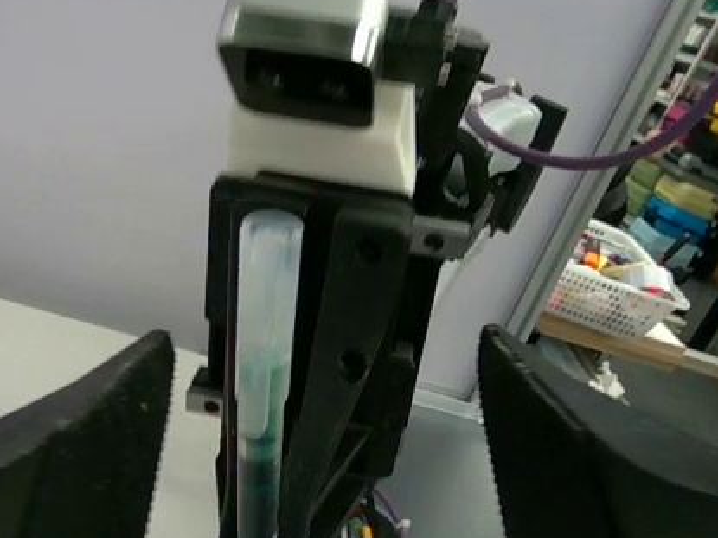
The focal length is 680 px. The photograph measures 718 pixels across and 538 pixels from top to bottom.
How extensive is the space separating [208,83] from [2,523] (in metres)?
0.74

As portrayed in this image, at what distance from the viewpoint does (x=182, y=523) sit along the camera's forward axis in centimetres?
59.5

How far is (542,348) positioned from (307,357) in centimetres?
105.0

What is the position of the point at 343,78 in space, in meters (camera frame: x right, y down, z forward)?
(-0.004, -0.050, 0.176)

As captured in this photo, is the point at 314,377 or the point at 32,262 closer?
the point at 314,377

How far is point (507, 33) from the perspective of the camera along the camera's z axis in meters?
0.76

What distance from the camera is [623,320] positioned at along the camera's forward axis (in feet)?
3.72

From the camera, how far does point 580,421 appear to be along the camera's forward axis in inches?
3.72

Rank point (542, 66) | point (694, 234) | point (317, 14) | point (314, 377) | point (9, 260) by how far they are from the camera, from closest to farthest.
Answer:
point (317, 14) → point (314, 377) → point (542, 66) → point (9, 260) → point (694, 234)

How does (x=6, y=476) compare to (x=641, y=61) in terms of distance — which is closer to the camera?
(x=6, y=476)

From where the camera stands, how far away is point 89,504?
98 millimetres

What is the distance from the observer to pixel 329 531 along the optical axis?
21.7 cm

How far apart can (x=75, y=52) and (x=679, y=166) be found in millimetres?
5277

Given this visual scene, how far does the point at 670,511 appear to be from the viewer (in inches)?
2.65

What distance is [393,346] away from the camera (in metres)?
0.22

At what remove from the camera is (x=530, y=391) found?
0.11 metres

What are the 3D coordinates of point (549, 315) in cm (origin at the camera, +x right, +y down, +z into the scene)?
(31.5, 7.7, 114.6)

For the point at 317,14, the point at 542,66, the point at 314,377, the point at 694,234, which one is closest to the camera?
the point at 317,14

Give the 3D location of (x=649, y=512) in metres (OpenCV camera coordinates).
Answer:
(0.030, 0.025, 0.072)

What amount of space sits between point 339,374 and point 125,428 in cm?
8.3

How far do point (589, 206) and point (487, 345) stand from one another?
0.74 meters

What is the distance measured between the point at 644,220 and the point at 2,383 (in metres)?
5.03

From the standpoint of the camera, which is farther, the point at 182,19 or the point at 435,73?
the point at 182,19
